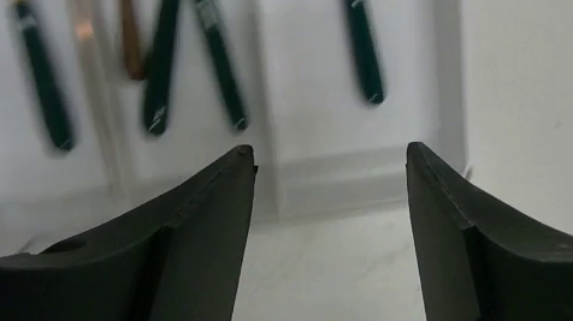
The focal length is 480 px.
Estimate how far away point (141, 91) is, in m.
0.25
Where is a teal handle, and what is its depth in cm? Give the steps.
Location: (53, 110)
Edge pixels: (19, 2), (66, 151)
Apparent span = √((66 − 19)² + (151 − 2)²) = 156 px
Physical span ≈ 7.9 cm
Distance = focal length × physical span ÷ apparent span = 480 × 7.9 ÷ 156 = 24.3 cm
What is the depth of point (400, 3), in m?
0.27
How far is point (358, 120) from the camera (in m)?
0.28
